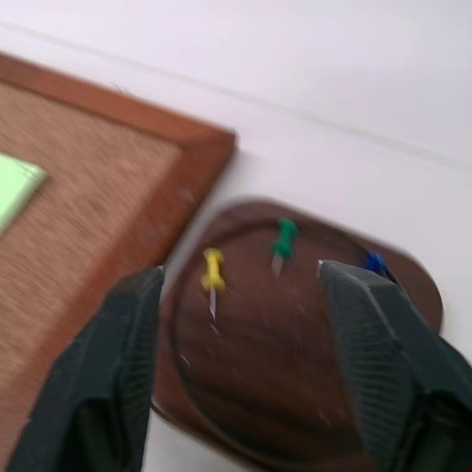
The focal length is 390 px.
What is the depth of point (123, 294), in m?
0.080
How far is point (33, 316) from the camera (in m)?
0.130
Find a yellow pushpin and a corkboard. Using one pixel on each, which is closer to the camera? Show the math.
Yellow pushpin: at (212, 282), depth ≈ 14.1 cm
Corkboard: at (132, 166), depth ≈ 16.6 cm
Comparison: 14.1 < 16.6
Closer: yellow pushpin
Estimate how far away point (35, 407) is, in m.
0.060
